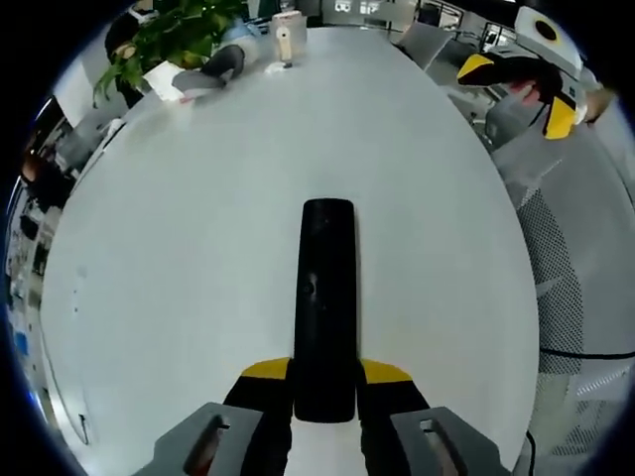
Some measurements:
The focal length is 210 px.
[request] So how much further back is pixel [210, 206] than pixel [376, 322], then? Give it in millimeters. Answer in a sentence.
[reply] In this image, pixel [210, 206] is behind pixel [376, 322] by roughly 38 millimeters.
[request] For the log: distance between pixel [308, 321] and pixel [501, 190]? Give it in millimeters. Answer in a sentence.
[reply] Measured in 3D, the distance from pixel [308, 321] to pixel [501, 190] is 250 millimeters.
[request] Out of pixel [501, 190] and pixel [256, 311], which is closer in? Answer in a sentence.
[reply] Of pixel [501, 190] and pixel [256, 311], the camera is closer to pixel [256, 311].
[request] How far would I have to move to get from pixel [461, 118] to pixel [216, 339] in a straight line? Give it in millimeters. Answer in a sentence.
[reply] Measured point to point, pixel [461, 118] and pixel [216, 339] are 417 millimeters apart.
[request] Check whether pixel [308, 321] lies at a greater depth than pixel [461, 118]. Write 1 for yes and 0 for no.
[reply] 0
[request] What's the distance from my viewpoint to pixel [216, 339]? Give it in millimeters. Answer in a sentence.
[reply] The camera's distance to pixel [216, 339] comes out to 130 millimeters.
